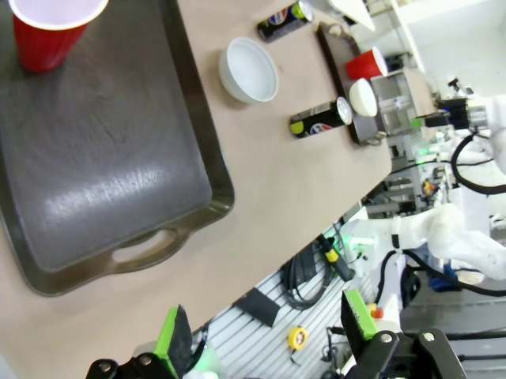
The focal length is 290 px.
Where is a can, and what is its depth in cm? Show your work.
Pixel: (327, 116)
Edge pixels: (317, 106), (324, 131)
Size in the image = sqrt((324 - 317)^2 + (131 - 106)^2) = 26 px
Physical size ≈ 4.7 cm
Distance from the camera = focal length * physical size / size in the image = 290 * 4.7 / 26 = 52.4 cm
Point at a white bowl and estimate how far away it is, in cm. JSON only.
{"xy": [248, 74], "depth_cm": 47.1}
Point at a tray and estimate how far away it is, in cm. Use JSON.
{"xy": [111, 159], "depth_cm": 29.6}
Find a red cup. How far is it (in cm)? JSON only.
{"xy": [369, 65], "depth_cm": 75.1}
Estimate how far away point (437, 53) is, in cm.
360.0
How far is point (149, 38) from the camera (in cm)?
34.2
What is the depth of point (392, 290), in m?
1.183
